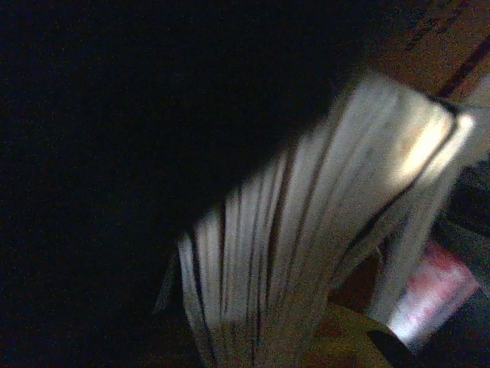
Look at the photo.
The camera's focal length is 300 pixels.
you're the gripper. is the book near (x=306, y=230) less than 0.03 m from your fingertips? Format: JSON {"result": false}
